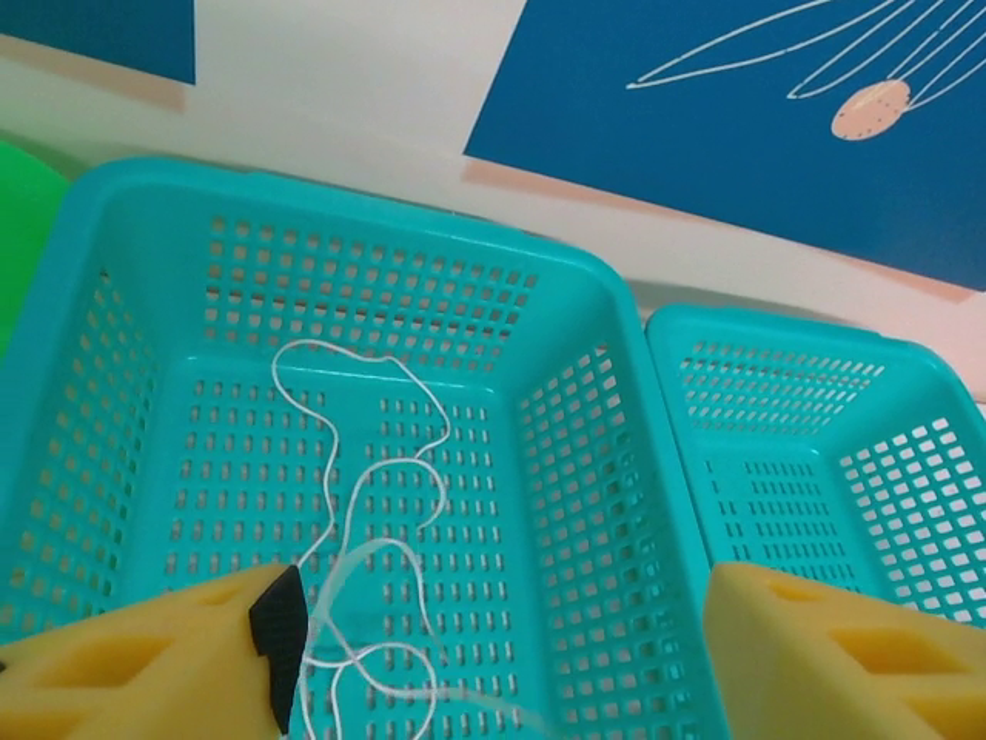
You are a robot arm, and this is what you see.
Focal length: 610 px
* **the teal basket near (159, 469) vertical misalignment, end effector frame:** 10 cm down
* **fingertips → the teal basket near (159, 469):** 25 cm
